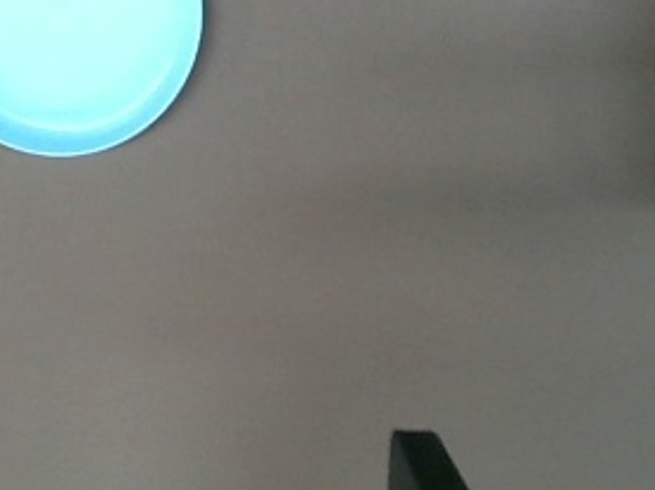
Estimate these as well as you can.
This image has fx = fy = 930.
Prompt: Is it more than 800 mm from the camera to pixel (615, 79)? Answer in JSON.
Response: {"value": false}

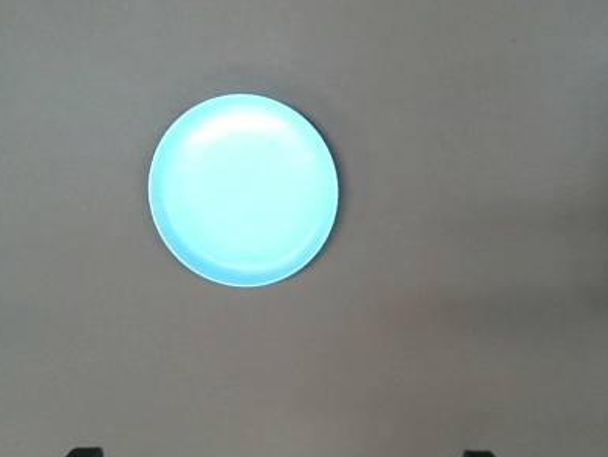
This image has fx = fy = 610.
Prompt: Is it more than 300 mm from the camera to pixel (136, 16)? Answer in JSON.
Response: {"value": true}

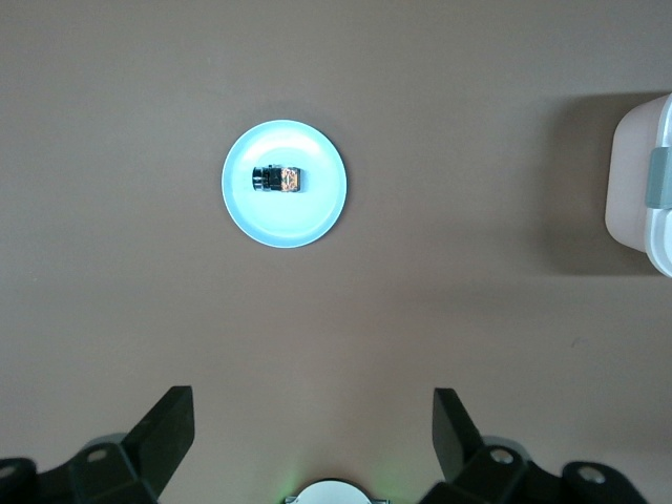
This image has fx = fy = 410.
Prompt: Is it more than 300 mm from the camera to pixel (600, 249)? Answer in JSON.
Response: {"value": true}

